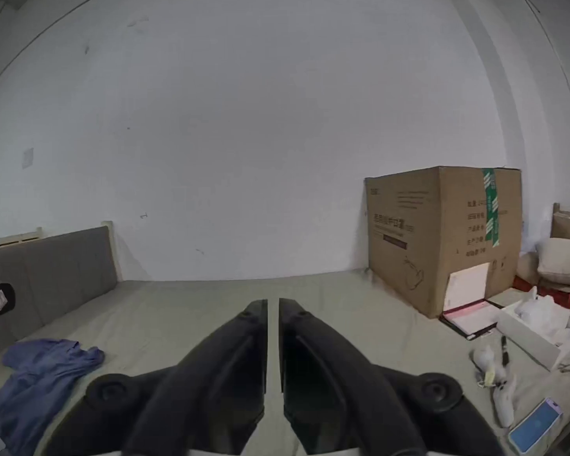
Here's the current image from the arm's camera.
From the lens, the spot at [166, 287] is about 106.2 centimetres away.
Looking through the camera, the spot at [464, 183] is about 54.9 centimetres away.
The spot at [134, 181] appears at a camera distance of 108.1 centimetres.
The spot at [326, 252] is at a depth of 118.6 centimetres.
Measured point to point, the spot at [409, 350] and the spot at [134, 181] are 147.4 centimetres apart.
